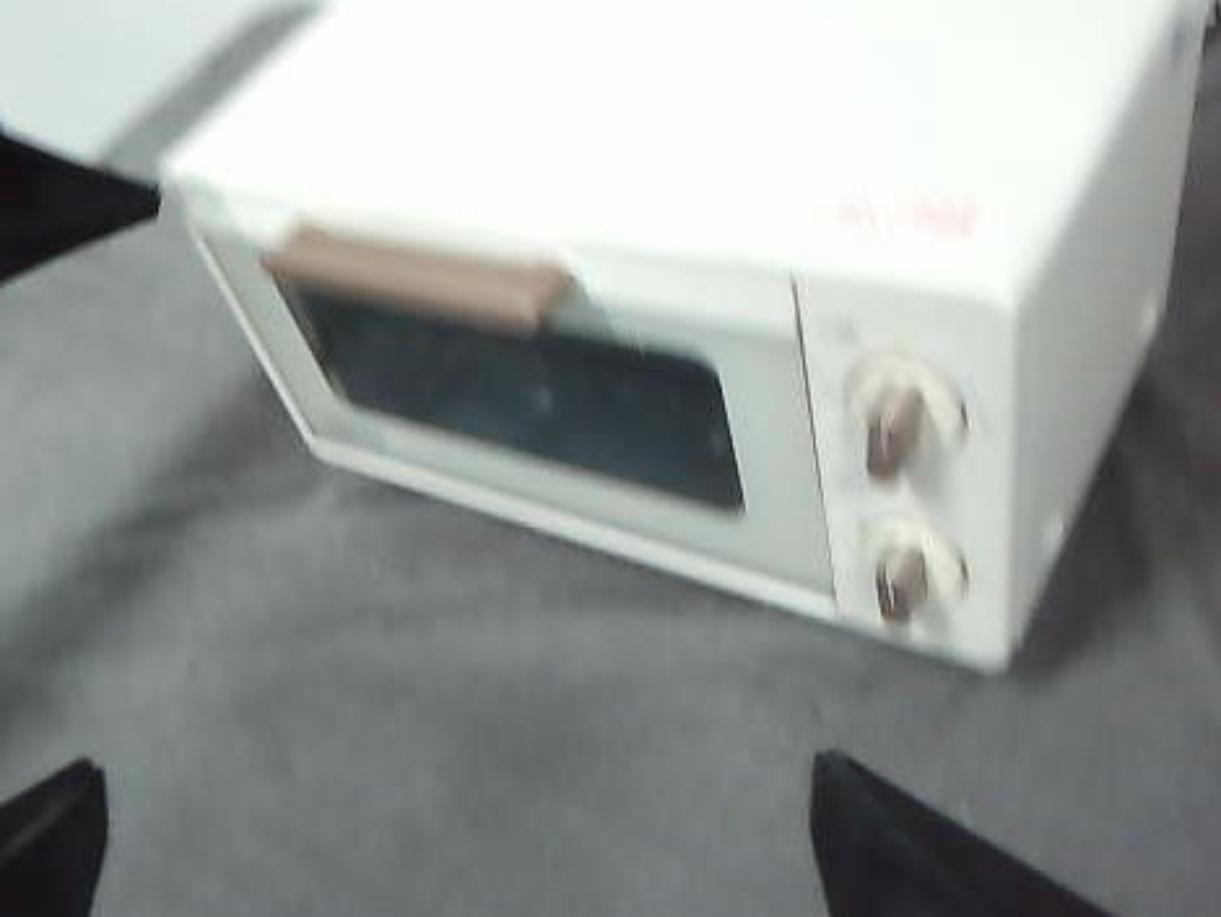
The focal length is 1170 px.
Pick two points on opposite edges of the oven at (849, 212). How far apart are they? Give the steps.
True size: about 40.2 cm
Edge pixels: (295, 37), (1162, 311)
Size in the image = sqrt((1162 - 295)^2 + (311 - 37)^2) = 909 px
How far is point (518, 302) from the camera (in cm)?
40.3
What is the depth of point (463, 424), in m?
0.551
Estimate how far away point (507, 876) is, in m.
0.471
